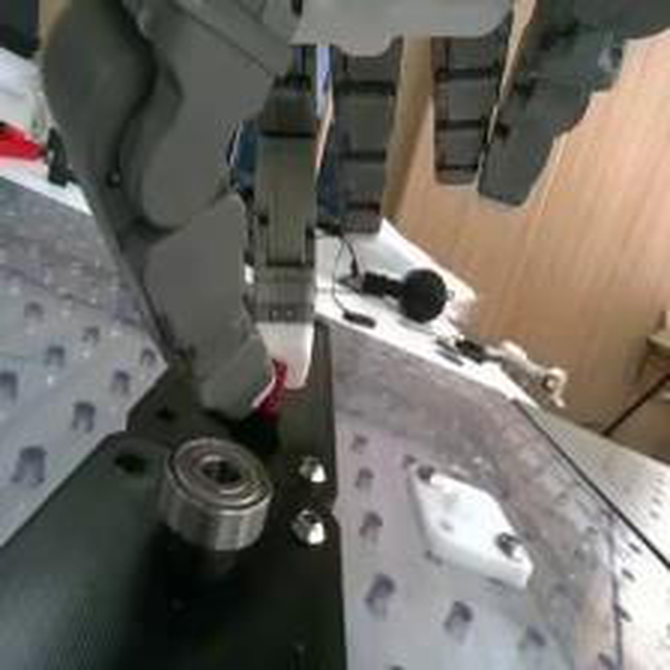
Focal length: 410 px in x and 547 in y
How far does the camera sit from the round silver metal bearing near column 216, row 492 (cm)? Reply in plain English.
From the viewpoint of this photo, the round silver metal bearing near column 216, row 492 is 8.5 centimeters away.
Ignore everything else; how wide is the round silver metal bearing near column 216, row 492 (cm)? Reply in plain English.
The true width of the round silver metal bearing near column 216, row 492 is 2.2 centimeters.
